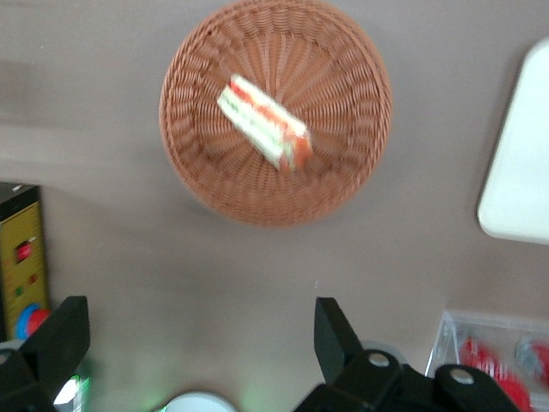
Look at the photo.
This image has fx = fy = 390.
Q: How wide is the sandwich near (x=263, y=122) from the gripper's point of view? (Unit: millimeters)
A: approximately 53 millimeters
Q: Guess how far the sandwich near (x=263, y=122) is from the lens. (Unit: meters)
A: approximately 0.443 meters
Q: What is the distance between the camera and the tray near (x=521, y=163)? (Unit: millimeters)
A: approximately 528 millimeters
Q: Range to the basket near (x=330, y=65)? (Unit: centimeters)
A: approximately 50.6 centimeters
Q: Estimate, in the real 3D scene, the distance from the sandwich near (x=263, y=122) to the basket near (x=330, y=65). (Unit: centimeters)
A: approximately 14.2 centimeters
